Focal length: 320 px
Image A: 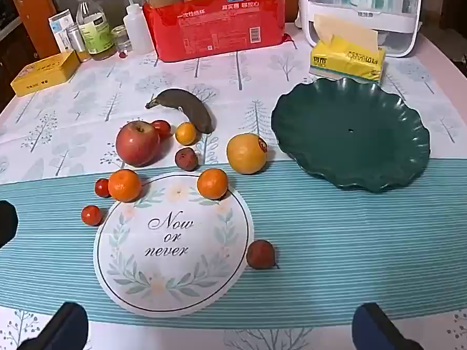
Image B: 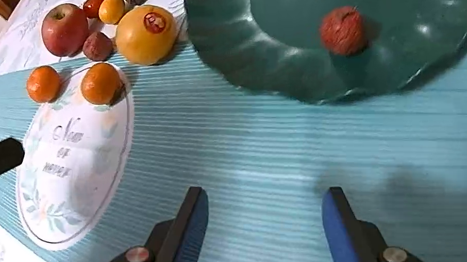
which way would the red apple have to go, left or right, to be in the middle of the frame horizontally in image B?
Right
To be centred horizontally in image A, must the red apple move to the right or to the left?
Right
